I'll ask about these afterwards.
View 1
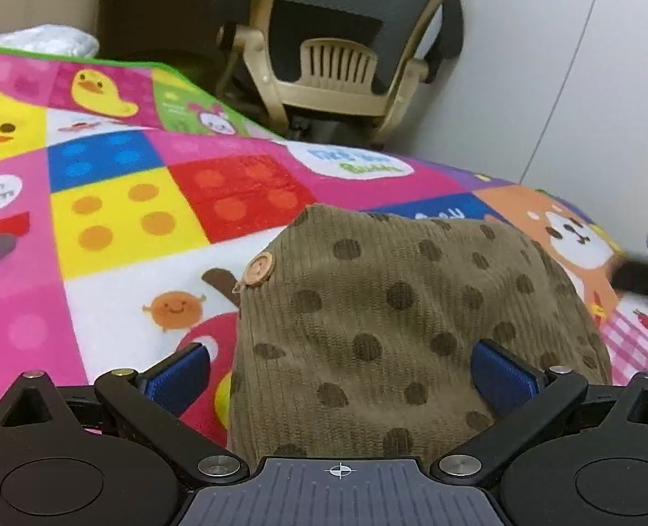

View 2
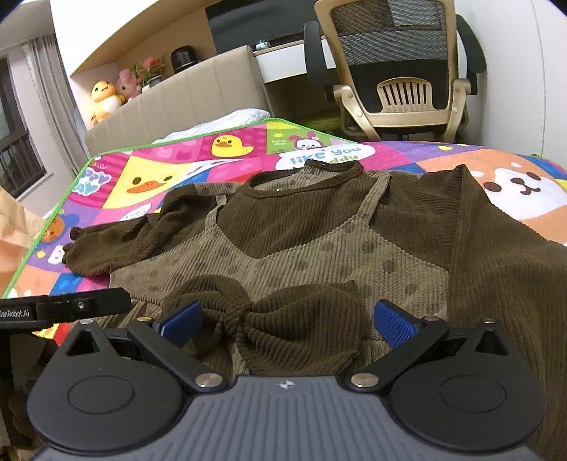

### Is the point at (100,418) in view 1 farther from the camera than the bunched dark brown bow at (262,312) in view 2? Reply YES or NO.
NO

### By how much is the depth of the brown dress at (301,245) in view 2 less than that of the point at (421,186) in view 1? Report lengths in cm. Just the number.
18.9

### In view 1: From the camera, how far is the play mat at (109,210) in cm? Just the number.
24.0

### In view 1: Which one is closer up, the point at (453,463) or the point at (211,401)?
point at (453,463)

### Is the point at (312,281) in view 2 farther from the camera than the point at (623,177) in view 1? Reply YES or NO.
NO

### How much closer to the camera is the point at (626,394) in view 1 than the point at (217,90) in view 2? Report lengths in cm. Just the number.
104.0

